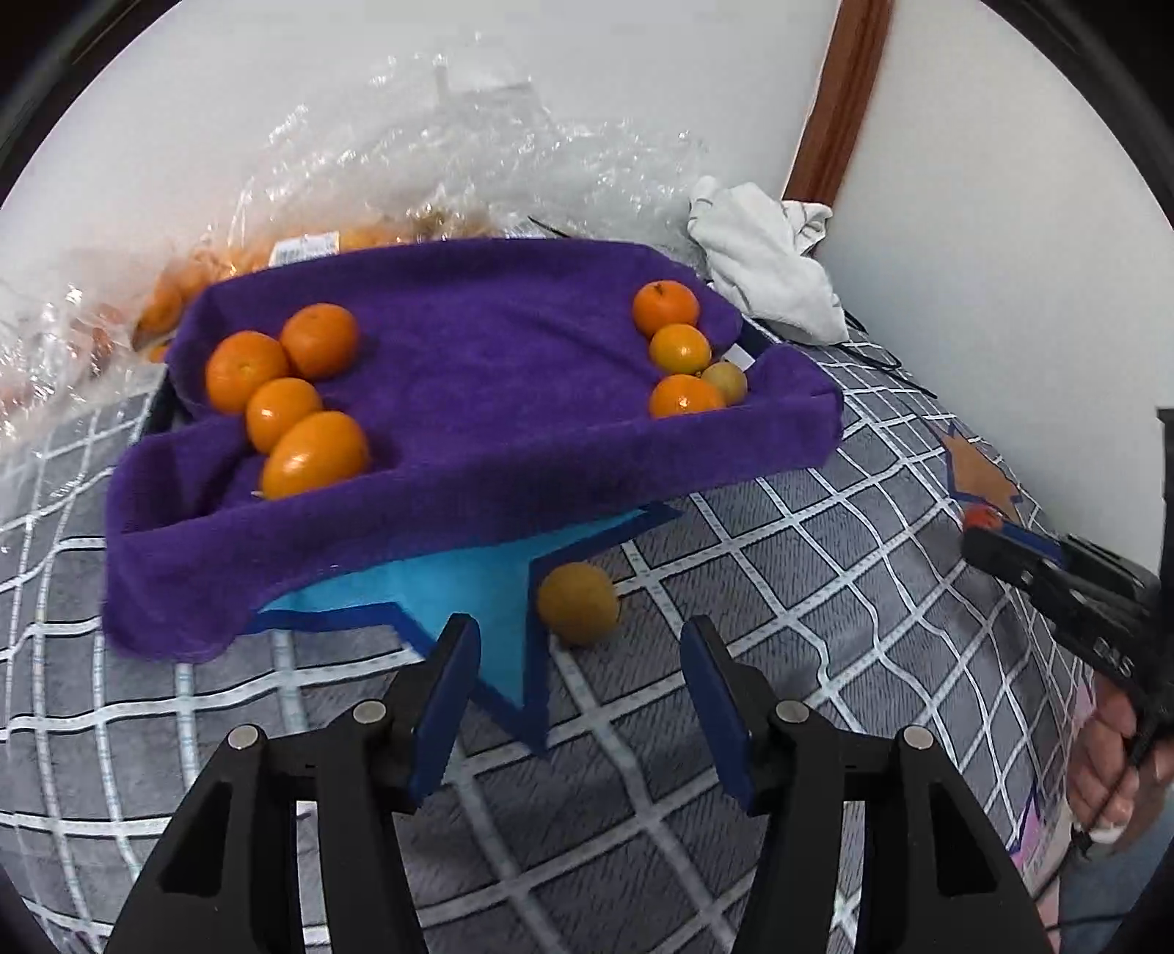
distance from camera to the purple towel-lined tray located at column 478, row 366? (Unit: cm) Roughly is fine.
22
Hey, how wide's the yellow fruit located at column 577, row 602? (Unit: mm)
24
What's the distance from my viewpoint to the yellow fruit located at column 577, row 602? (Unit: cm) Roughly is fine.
13
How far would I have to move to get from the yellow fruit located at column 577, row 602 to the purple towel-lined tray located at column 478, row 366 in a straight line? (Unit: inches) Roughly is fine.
6
